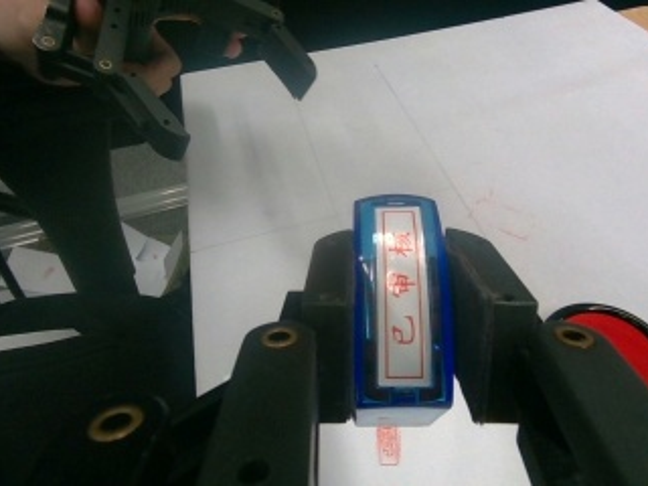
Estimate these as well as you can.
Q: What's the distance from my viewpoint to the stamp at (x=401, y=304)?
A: 8.6 cm
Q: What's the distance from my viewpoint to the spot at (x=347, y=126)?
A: 39.5 cm
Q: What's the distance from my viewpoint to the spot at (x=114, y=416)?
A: 6.1 cm
